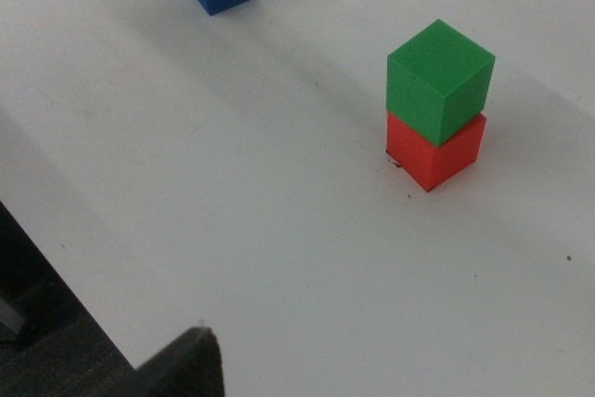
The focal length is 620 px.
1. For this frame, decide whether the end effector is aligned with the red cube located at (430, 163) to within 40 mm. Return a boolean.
false
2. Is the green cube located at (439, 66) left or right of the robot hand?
right
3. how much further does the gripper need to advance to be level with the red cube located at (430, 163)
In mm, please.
319 mm
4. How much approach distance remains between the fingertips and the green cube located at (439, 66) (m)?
0.289 m
